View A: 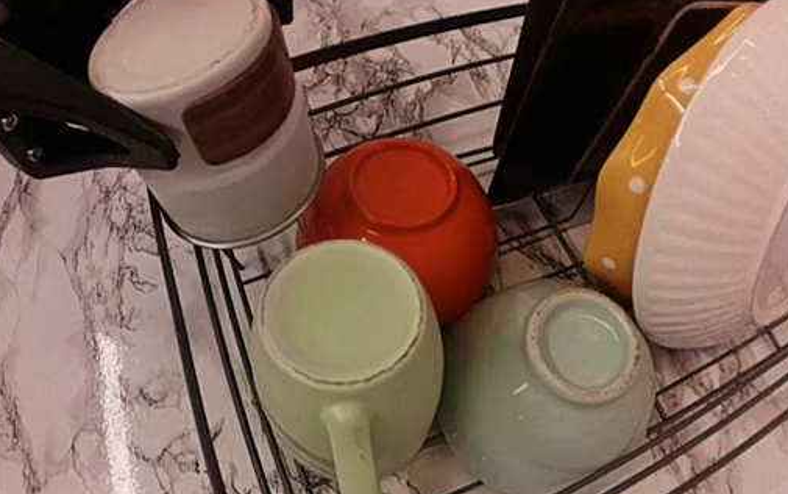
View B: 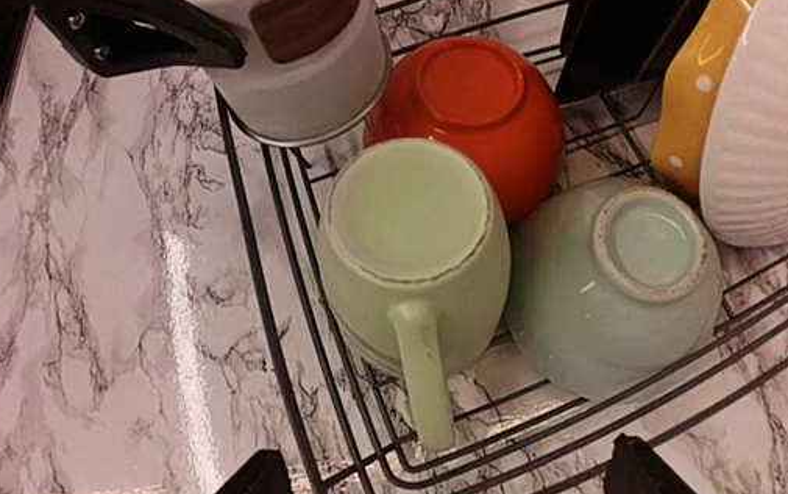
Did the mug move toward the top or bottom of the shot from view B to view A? bottom
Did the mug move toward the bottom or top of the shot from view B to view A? bottom
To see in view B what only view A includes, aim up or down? up
